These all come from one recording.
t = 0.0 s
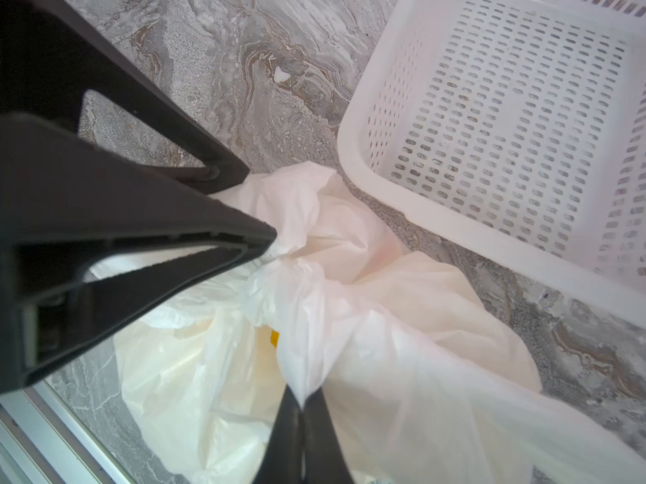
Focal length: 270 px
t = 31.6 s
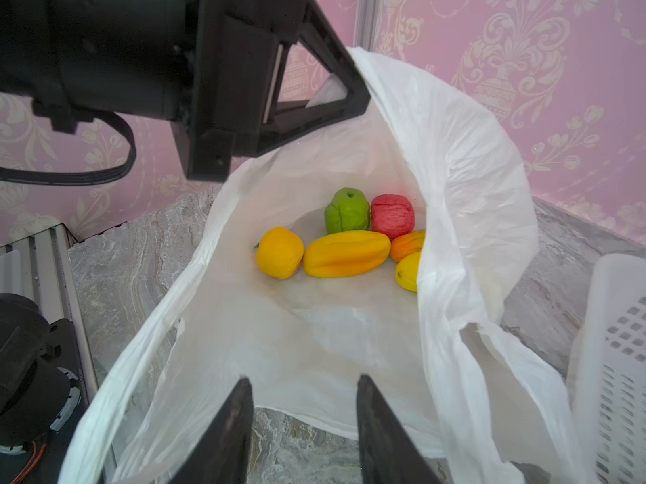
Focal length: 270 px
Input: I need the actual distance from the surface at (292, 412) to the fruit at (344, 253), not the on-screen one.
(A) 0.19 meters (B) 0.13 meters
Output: (A) 0.19 meters
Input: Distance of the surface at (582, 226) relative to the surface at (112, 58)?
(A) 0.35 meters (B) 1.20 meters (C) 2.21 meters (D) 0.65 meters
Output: (D) 0.65 meters
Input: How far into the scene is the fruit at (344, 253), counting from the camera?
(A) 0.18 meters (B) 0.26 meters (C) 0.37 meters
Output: (C) 0.37 meters
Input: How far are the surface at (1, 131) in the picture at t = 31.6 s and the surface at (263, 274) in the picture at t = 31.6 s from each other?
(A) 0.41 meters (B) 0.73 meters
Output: (A) 0.41 meters
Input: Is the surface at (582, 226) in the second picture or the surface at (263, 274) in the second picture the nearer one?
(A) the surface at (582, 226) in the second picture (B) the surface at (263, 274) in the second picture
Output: (B) the surface at (263, 274) in the second picture
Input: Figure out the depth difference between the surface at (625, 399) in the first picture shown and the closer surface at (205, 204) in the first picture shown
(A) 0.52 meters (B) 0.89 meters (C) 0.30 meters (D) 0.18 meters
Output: (D) 0.18 meters
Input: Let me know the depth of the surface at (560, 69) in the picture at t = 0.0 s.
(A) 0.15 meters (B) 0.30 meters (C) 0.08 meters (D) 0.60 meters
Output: (B) 0.30 meters
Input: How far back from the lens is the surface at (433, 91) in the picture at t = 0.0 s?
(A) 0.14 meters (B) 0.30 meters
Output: (B) 0.30 meters
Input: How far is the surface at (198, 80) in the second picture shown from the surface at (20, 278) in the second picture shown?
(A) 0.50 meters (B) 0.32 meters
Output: (A) 0.50 meters
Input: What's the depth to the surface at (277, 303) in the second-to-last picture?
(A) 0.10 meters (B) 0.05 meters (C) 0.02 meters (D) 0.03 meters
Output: (A) 0.10 meters
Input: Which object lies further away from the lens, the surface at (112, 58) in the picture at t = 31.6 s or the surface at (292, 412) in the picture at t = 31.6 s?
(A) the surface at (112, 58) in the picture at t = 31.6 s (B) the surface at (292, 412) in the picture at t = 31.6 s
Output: (B) the surface at (292, 412) in the picture at t = 31.6 s
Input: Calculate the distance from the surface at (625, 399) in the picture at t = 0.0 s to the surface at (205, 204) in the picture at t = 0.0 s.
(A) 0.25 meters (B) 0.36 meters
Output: (B) 0.36 meters
